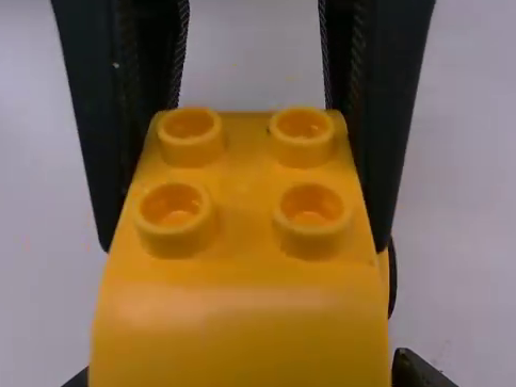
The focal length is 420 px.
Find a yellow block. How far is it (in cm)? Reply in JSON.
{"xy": [238, 356], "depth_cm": 4.5}
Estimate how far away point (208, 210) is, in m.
0.051
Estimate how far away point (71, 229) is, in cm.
13.7
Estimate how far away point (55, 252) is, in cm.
13.2
